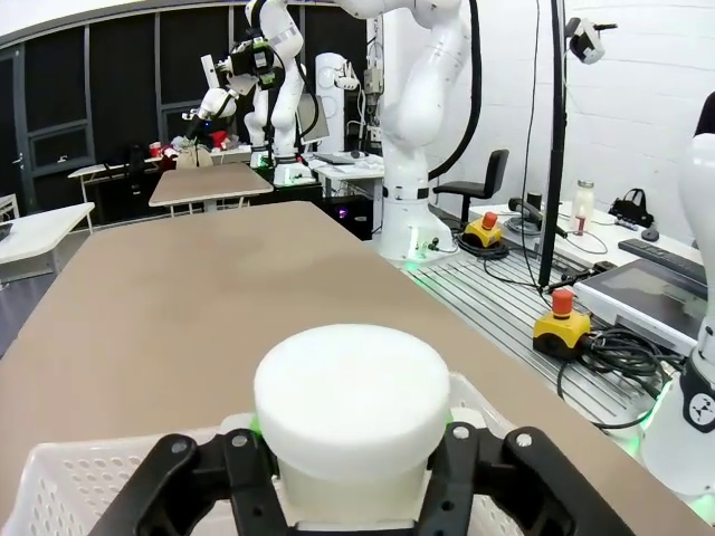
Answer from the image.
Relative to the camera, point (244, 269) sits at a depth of 25.0 inches.
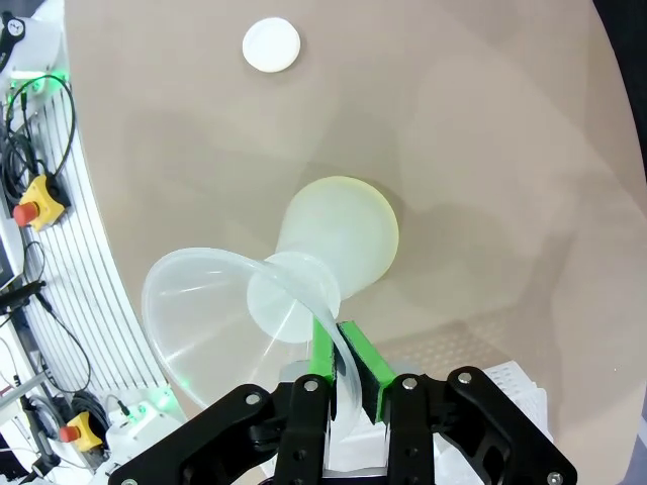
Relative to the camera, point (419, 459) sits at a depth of 2.9 inches.
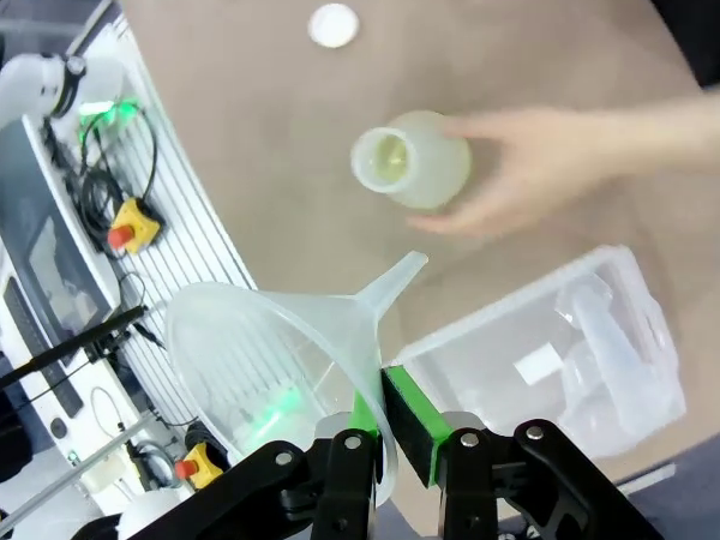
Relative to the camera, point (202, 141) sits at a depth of 21.4 inches.
